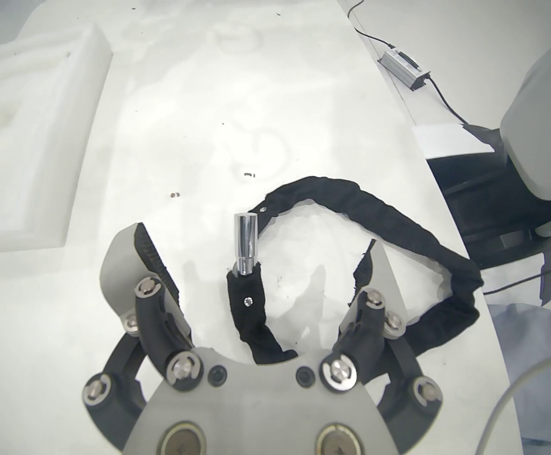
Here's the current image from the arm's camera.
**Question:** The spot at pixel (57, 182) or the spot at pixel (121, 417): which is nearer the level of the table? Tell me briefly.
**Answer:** It's the spot at pixel (57, 182).

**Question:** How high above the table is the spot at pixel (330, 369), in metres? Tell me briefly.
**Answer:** It's 0.125 m up.

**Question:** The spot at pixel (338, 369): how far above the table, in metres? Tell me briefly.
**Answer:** Its height is 0.125 m.

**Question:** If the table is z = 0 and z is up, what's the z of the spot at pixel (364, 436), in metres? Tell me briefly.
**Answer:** Its height is 0.133 m.

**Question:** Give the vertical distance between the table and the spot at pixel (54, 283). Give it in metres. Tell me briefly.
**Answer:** Its height is 0.000 m.

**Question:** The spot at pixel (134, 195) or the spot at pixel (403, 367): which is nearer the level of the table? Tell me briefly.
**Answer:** The spot at pixel (134, 195) is lower.

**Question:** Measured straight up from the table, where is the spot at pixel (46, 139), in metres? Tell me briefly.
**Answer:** Its height is 0.040 m.

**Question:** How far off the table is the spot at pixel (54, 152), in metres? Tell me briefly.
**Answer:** It's 0.032 m up.

